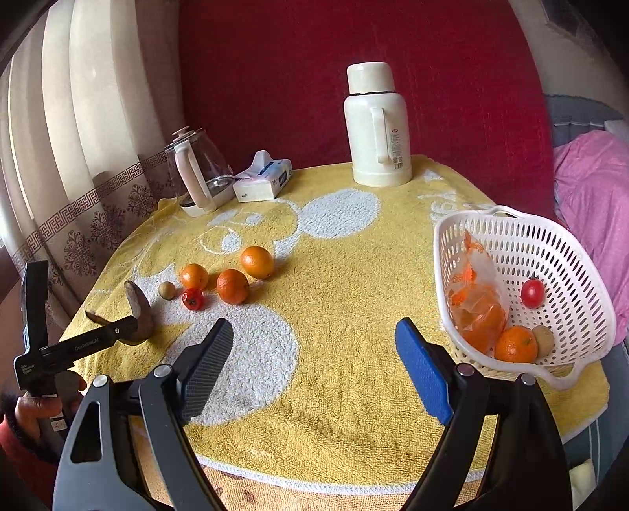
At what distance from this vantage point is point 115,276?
0.381 m

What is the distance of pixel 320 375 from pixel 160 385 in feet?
0.465

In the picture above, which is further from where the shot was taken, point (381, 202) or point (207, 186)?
point (207, 186)

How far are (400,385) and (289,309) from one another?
0.134 m

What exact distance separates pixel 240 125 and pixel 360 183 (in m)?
0.775

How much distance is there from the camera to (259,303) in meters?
0.261

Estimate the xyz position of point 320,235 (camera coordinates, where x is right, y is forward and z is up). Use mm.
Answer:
(14, 344, 32)

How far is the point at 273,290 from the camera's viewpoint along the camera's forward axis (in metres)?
0.274

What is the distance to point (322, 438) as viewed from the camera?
0.134 metres

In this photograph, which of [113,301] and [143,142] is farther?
[143,142]

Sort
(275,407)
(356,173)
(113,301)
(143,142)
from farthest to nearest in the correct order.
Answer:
(143,142) > (356,173) > (113,301) > (275,407)

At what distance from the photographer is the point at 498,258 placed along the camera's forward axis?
0.196 metres

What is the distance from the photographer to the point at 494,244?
193 mm

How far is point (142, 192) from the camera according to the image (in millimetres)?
722

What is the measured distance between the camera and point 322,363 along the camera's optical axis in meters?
0.190

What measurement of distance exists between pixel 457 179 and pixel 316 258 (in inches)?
14.19

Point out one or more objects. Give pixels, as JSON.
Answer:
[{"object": "white perforated plastic basket", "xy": [570, 275]}]

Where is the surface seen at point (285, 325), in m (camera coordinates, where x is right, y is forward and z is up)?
(-0.026, 0.231, -0.067)
